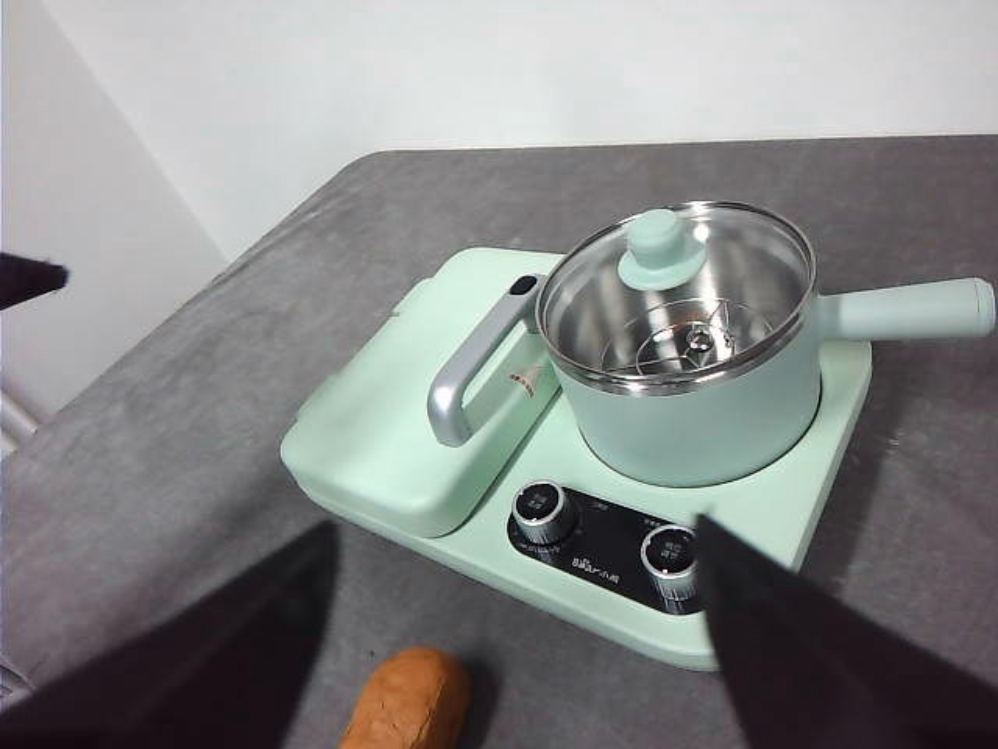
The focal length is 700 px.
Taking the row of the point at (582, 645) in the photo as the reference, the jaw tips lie above it.
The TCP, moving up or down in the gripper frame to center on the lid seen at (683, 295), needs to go 3 centimeters down.
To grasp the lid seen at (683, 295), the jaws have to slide right.
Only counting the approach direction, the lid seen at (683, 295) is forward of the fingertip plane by 27 centimeters.
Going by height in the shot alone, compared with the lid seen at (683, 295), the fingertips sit lower.
